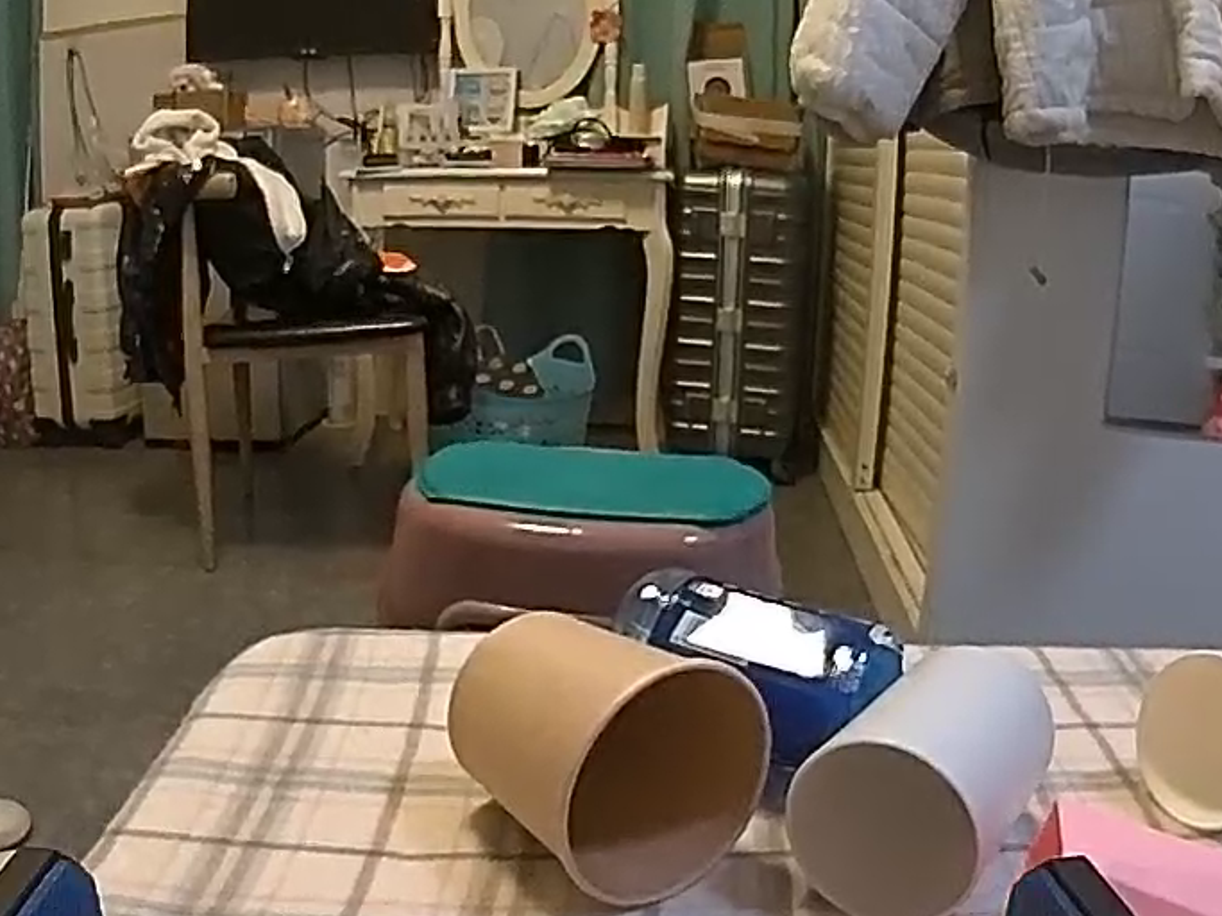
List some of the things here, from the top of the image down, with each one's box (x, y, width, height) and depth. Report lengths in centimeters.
- black suitcase: [662, 166, 150, 303], 245.4 cm
- wooden chair: [179, 170, 250, 402], 189.5 cm
- teal-topped stool: [379, 440, 401, 188], 90.0 cm
- brown cup: [447, 612, 322, 295], 42.1 cm

